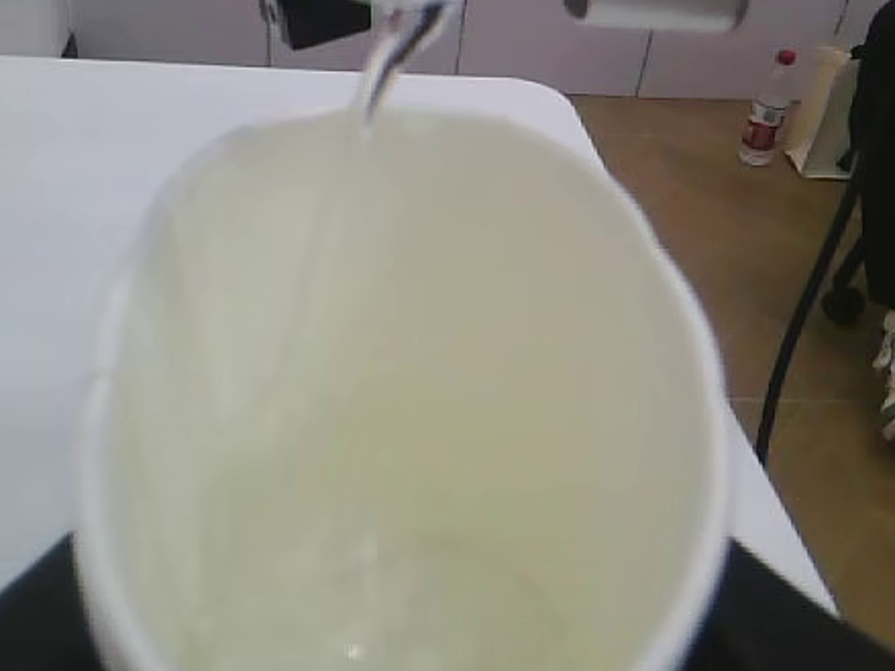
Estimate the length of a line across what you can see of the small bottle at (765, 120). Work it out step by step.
Actual size ≈ 25.9 cm
Opposite edges: (752, 163), (787, 50)
Apparent size = √((787 - 752)² + (163 - 50)²) = 118 px
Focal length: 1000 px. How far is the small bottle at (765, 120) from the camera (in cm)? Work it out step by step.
Distance from the camera = focal length × actual size / apparent size = 1000 × 25.9 / 118 = 219.5 cm
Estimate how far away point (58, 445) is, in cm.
28.5
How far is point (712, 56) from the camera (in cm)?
231.8
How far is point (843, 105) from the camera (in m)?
2.110
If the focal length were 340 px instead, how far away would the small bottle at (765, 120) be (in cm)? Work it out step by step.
Distance from the camera = focal length × actual size / apparent size = 340 × 25.9 / 118 = 74.6 cm
